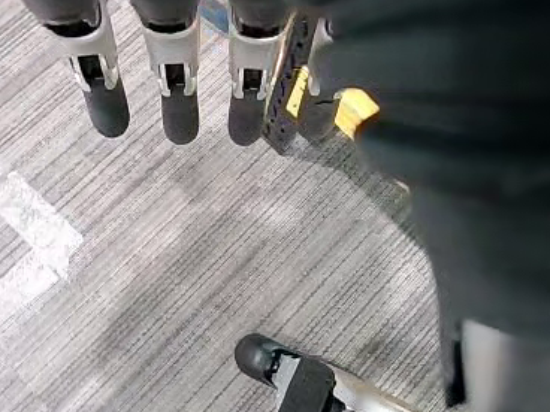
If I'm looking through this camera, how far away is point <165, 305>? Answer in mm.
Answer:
597
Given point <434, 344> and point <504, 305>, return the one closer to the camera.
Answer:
point <504, 305>
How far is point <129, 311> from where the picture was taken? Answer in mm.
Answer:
589
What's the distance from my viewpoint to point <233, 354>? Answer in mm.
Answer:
587
